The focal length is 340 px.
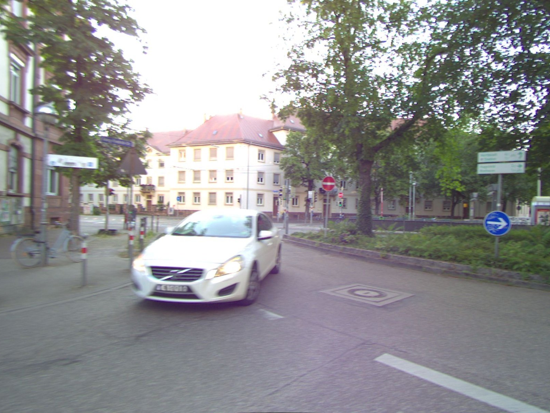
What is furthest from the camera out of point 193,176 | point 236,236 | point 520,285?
point 193,176

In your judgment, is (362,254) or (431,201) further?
(431,201)

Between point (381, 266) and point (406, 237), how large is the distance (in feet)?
8.84

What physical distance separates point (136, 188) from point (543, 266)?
6198cm

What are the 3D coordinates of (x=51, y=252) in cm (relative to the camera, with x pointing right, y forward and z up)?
(-529, 809, -103)

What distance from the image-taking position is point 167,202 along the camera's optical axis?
5089 cm

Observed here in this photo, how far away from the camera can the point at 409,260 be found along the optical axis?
9576mm

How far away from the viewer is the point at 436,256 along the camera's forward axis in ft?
30.5

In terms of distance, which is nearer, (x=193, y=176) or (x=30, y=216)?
(x=30, y=216)

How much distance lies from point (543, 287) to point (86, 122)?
1304cm

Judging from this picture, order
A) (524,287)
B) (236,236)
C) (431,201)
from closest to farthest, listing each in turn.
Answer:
(236,236)
(524,287)
(431,201)

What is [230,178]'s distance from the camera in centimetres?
4650

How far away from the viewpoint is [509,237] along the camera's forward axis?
10927 millimetres

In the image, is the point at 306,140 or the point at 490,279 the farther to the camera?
the point at 306,140

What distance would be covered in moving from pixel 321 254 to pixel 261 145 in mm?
38689

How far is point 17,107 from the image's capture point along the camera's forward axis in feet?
51.2

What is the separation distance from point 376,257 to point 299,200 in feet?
140

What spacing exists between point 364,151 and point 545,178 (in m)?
6.11

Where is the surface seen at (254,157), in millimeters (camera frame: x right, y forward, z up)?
(-2819, 47709, 6641)

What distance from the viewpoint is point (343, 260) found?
1013 centimetres

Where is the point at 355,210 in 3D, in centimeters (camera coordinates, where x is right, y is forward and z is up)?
(350, 1457, -17)

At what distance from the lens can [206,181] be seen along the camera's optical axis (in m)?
48.1

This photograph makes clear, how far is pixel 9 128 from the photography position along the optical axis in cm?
1497
